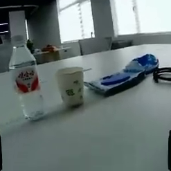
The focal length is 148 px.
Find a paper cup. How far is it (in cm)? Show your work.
Position in the image: (72, 86)
Edge pixels: (58, 86), (83, 86)
Span in the image = 83 − 58 = 25 px
Physical span ≈ 5.7 cm
Depth = focal length × physical span / span in the image = 148 × 5.7 / 25 = 33.7 cm
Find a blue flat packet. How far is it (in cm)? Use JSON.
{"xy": [111, 80], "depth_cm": 44.3}
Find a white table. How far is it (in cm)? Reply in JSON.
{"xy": [97, 130], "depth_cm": 22.4}
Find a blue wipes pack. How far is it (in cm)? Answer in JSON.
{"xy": [146, 61], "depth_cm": 57.6}
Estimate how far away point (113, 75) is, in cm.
50.8
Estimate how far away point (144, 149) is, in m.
0.158
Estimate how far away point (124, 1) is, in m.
2.785
